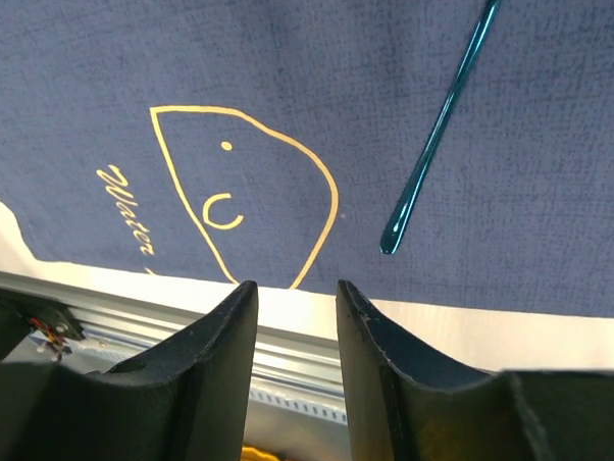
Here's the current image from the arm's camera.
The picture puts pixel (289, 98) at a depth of 199 mm.
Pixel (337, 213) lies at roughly 241 mm from the camera.
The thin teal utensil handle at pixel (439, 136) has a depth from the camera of 188 mm.
